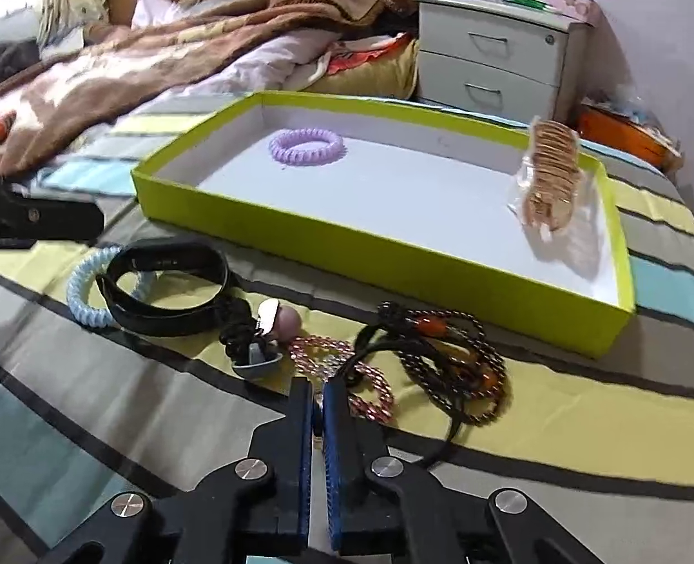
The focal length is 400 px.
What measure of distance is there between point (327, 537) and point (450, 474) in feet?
0.156

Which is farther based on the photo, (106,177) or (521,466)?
(106,177)

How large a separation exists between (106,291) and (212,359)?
61 mm

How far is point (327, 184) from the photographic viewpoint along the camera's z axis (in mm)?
248

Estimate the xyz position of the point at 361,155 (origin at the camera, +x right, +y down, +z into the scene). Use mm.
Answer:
(11, -91, 276)

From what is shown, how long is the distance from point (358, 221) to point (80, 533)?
19.7 cm

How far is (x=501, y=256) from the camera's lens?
20.1 centimetres

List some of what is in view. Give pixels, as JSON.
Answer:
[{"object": "pink bead bracelet", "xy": [379, 392]}, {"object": "purple coil tie", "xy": [307, 144]}, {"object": "bagged bracelet", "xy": [551, 176]}]

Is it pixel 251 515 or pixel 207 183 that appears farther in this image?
pixel 207 183

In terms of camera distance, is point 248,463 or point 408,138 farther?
point 408,138

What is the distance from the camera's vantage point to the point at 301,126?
31.2 cm

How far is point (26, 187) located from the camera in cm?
42.0

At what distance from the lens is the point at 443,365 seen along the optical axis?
149mm

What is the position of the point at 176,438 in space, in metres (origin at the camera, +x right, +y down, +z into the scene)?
(-0.064, 0.060, 0.132)

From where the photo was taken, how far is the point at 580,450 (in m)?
0.126

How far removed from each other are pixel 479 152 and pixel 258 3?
3.949 ft

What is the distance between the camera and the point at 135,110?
547 millimetres

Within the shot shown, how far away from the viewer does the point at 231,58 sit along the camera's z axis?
0.684 meters
